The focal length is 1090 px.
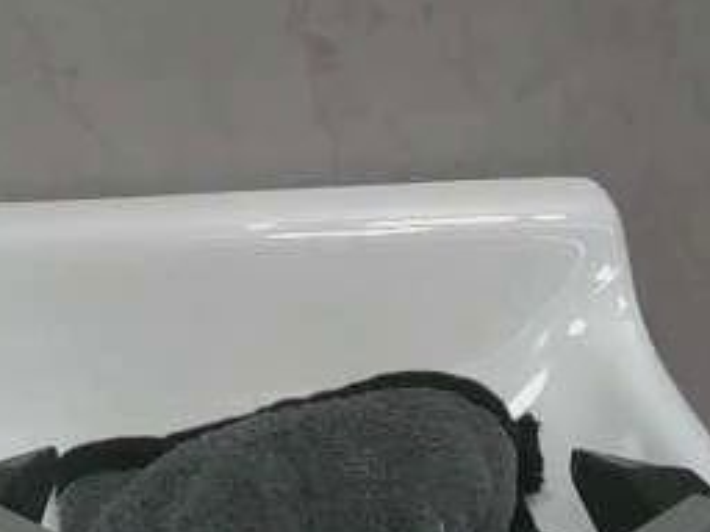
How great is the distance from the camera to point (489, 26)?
29.6 centimetres

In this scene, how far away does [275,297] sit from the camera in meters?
0.286

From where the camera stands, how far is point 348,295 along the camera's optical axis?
0.289 metres

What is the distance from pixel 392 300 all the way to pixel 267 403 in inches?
1.68

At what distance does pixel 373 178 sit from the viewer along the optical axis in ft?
1.019

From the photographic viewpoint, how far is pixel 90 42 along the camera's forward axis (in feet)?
0.909

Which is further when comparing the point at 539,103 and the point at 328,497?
the point at 539,103

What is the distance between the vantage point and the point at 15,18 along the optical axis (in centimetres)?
27.0

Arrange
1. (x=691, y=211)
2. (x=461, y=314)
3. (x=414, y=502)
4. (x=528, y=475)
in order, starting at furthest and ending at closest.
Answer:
(x=691, y=211) > (x=461, y=314) > (x=528, y=475) > (x=414, y=502)

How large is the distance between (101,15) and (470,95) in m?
0.103

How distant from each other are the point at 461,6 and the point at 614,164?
0.069 meters

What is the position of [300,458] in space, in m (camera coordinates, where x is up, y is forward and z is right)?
(-0.040, 0.228, -0.012)

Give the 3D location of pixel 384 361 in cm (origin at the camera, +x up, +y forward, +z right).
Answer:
(-2.5, 28.7, 0.7)

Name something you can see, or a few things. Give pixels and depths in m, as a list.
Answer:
- towel (320, 472): 0.224 m

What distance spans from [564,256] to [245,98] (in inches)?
3.77

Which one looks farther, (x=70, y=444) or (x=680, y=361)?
(x=680, y=361)

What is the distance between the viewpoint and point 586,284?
0.965ft

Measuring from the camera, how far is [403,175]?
312 mm
